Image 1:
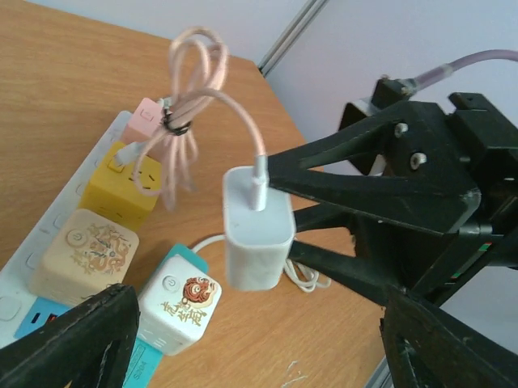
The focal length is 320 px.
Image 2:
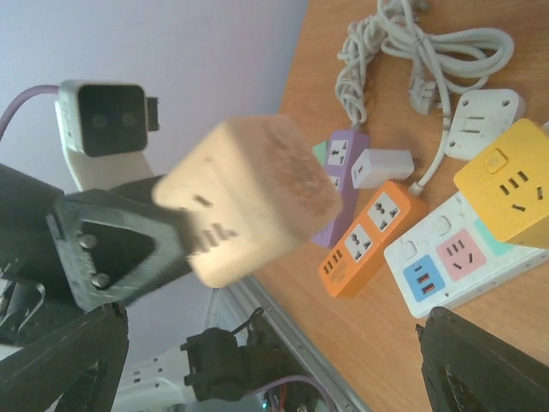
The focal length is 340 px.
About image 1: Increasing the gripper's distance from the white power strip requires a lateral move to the right.
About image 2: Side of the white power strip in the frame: right.
